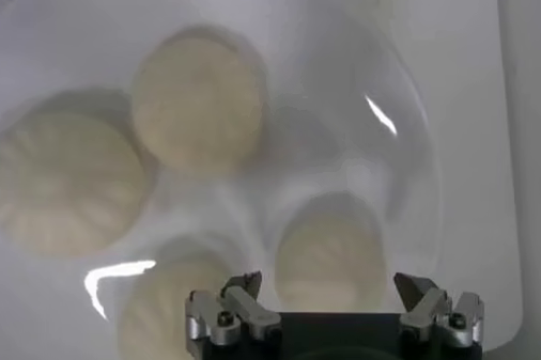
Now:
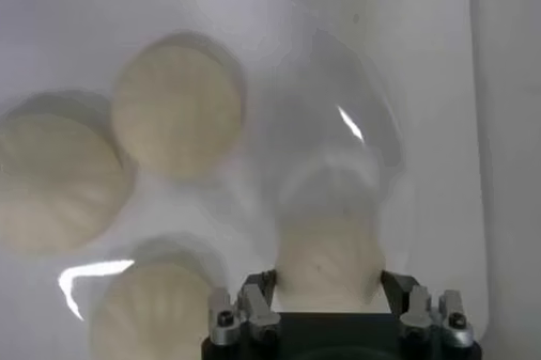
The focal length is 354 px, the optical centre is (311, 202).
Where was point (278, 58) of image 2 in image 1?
[299, 47]
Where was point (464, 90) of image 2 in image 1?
[495, 75]
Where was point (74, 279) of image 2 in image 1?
[100, 280]
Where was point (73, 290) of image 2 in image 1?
[98, 291]
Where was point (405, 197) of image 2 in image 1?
[434, 189]
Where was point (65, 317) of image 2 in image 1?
[90, 318]
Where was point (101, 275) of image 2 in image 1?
[127, 275]
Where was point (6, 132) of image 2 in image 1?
[27, 133]
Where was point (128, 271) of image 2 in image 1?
[152, 272]
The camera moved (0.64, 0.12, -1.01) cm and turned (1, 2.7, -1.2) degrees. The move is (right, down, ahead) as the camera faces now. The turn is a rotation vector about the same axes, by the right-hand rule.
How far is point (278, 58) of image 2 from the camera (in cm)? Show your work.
Same point in image 1: (299, 47)
Lens distortion: small
Without the rotation = (299, 47) rotated by (-1, -2.7, 1.2) degrees = (286, 54)
Parallax in x = 286 - 278 = 8 px, too small to triangulate
Depth ~ 25.3 cm
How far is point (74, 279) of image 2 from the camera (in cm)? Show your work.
Same point in image 1: (100, 280)
Lens distortion: small
Without the rotation = (100, 280) rotated by (-1, -2.7, 1.2) degrees = (74, 284)
Parallax in y = 284 - 279 = 5 px, too small to triangulate
Depth ~ 22.4 cm
